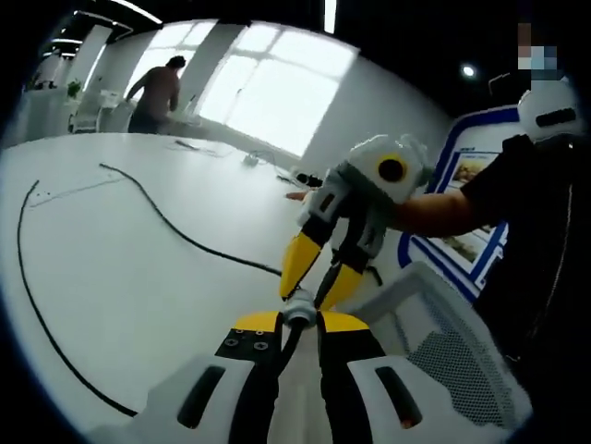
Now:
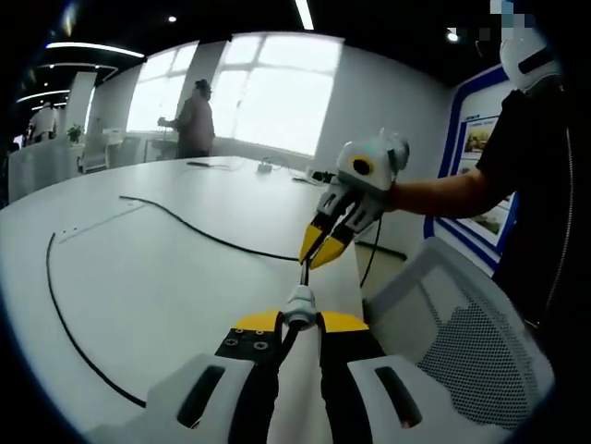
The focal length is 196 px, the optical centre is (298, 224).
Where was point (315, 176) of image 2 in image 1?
[299, 177]
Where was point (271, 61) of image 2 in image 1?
[283, 55]
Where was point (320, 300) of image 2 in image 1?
hidden
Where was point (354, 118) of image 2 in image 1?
[349, 128]
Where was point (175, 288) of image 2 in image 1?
[136, 278]
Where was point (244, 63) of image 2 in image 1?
[255, 51]
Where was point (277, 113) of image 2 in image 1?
[275, 108]
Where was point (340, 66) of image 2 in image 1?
[349, 74]
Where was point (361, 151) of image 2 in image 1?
moved
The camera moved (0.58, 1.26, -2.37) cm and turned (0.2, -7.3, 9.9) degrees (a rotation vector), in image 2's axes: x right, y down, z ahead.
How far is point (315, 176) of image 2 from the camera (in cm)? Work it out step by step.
Same point in image 1: (299, 177)
Lens distortion: small
With the camera's turn undone = (299, 177) rotated by (-0.2, 7.3, -9.9) degrees = (316, 176)
Shift in x = 316 - 315 = 1 px, too small to triangulate
Estimated depth ≈ 158.8 cm
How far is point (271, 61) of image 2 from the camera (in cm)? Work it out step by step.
Same point in image 1: (283, 55)
Lens distortion: too large to triangulate
Estimated depth ≈ 194.4 cm
